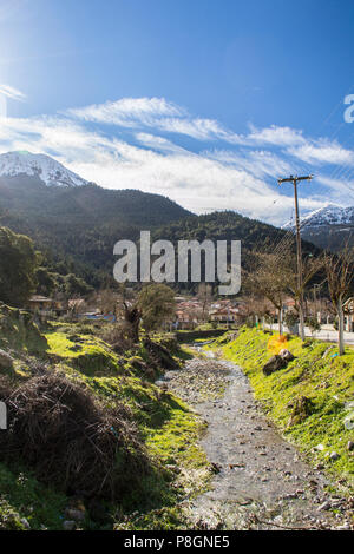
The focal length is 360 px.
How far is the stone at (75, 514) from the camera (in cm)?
682.4
